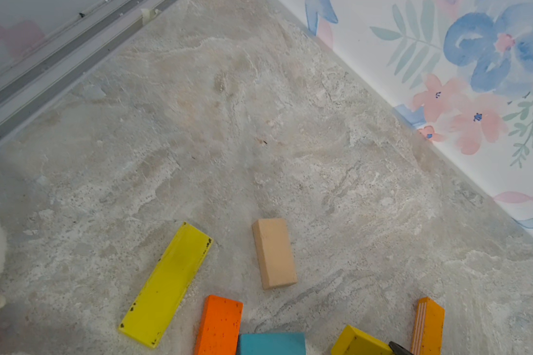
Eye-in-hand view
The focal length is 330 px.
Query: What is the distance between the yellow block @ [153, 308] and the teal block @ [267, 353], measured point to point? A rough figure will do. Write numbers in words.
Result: four inches
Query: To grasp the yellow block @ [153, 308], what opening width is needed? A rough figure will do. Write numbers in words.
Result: one inch
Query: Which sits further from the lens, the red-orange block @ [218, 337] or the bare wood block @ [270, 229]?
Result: the bare wood block
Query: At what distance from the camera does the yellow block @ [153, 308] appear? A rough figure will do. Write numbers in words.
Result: nine inches
